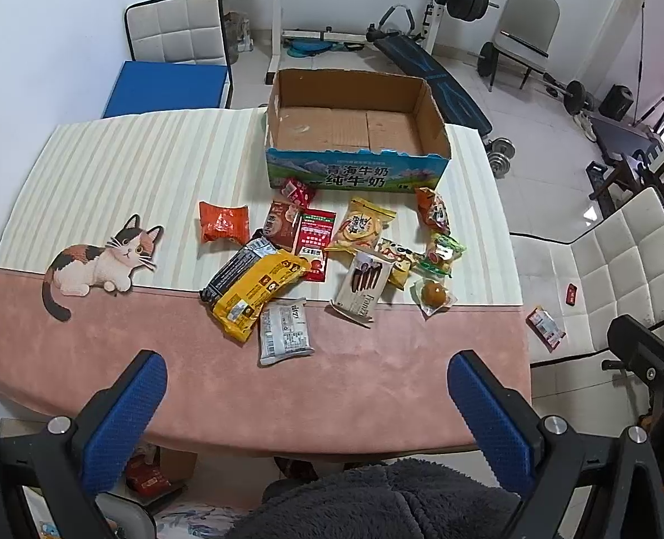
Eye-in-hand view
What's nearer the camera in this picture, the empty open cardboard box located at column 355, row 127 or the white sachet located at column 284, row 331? the white sachet
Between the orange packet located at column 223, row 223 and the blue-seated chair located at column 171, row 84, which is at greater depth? the blue-seated chair
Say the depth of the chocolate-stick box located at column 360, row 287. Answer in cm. 53.0 cm
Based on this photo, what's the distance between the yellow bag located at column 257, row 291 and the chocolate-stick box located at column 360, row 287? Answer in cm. 15.8 cm
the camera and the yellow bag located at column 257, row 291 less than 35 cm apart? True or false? false
